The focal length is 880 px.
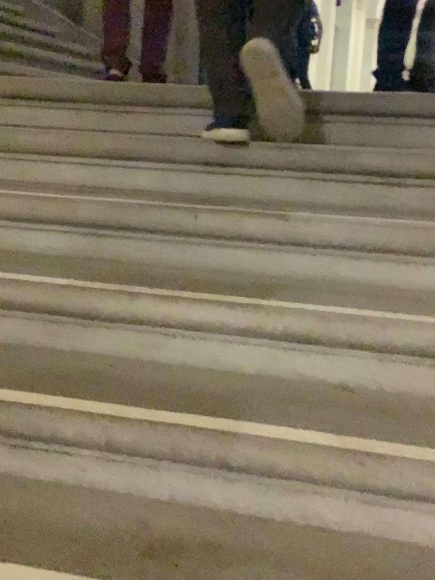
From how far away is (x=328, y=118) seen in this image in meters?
2.50

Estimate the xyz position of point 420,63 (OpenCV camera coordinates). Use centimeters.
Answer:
(83, -92, 358)

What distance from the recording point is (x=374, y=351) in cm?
179

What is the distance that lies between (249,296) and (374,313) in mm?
275

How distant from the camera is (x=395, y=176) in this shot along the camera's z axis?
2306 mm

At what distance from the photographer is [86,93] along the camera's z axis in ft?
9.48

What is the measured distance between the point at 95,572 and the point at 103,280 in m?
0.79

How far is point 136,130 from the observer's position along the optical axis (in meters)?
2.65

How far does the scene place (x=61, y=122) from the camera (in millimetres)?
2728

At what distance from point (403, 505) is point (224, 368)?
1.63 feet

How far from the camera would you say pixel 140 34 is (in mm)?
4018

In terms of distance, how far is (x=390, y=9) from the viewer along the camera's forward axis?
11.4 feet

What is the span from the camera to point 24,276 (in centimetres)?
201

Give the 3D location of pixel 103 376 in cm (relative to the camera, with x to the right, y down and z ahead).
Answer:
(-23, 17, 178)

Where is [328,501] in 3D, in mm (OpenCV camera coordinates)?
(187, 355, 1490)
